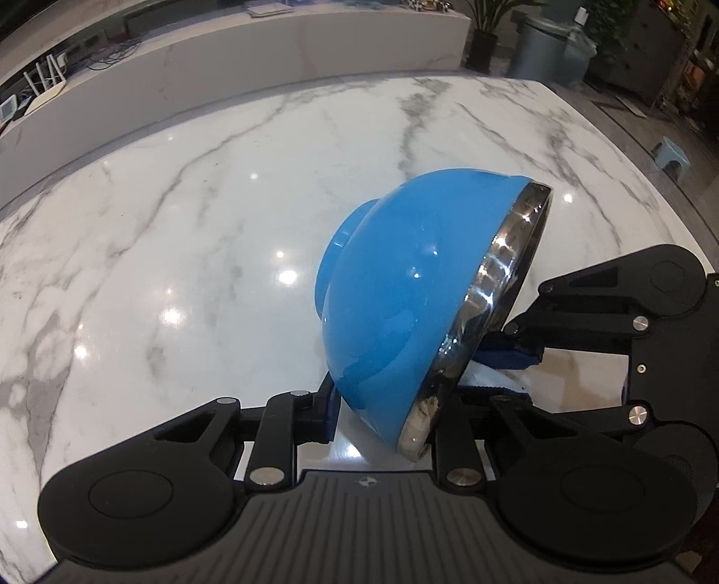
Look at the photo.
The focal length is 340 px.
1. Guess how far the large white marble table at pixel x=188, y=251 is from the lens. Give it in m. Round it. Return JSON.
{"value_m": 0.22}
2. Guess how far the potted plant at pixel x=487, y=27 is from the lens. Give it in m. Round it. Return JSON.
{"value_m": 1.15}
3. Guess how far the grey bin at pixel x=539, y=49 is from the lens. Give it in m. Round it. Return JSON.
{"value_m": 1.11}
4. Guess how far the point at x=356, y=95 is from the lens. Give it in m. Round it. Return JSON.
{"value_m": 0.34}
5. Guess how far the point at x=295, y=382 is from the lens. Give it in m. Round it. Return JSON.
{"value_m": 0.18}
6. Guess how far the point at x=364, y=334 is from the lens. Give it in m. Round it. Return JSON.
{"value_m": 0.09}
